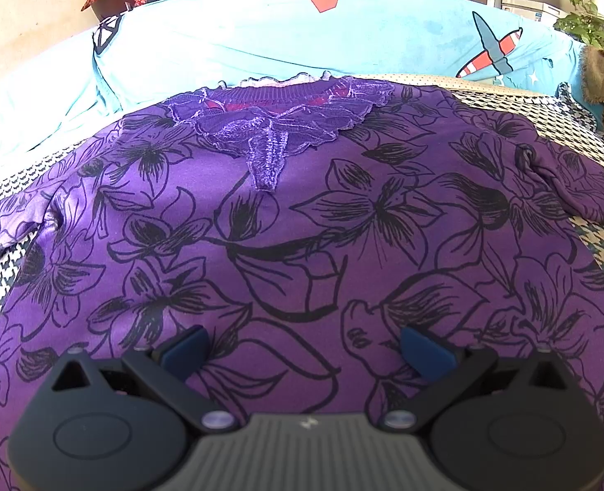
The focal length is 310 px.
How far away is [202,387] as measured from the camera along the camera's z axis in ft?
0.41

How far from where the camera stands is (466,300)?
0.14 meters

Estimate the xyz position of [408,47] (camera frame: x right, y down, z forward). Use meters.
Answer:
(0.157, -0.299, 0.372)

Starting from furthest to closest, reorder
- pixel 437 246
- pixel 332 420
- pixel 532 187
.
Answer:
pixel 532 187, pixel 437 246, pixel 332 420

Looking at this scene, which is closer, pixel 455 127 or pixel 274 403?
pixel 274 403

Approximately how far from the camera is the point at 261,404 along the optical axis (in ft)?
0.39

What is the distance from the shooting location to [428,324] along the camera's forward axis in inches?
5.46

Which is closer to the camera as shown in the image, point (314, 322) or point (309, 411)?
point (309, 411)

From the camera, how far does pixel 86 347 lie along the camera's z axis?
0.14 metres

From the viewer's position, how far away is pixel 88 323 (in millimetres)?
148

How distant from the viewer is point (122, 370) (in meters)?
0.08

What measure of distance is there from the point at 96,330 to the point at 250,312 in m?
0.10

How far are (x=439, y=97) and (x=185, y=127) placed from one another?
27.9cm

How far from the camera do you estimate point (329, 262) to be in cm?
17.0

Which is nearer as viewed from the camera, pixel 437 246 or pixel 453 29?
pixel 437 246

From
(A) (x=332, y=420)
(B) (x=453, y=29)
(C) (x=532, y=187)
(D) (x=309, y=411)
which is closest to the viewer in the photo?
(A) (x=332, y=420)

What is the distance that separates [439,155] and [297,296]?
175 millimetres

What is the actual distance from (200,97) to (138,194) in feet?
0.56

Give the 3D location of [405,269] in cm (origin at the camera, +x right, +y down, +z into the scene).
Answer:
(5.7, 1.3, 16.4)

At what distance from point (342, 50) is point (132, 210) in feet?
1.14

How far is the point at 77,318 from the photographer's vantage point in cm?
15.1

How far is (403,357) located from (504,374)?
60 mm

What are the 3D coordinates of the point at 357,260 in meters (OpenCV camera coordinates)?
(0.031, 0.008, 0.170)
